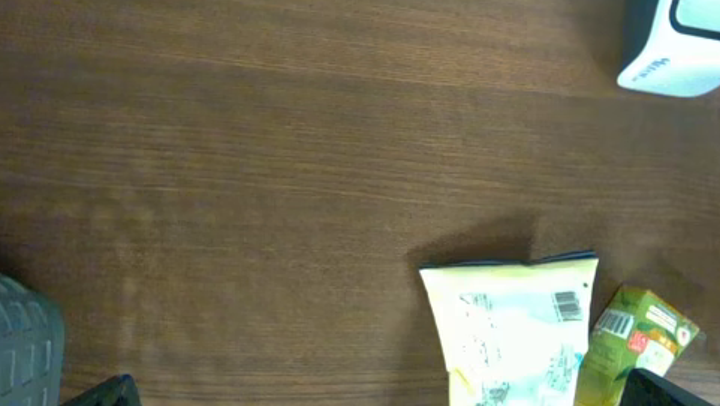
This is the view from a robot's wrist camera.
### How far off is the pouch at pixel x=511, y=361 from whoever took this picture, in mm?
346

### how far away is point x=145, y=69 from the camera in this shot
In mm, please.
411

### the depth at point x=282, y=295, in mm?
392

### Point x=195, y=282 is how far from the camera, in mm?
390

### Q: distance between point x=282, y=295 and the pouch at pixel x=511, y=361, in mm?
184

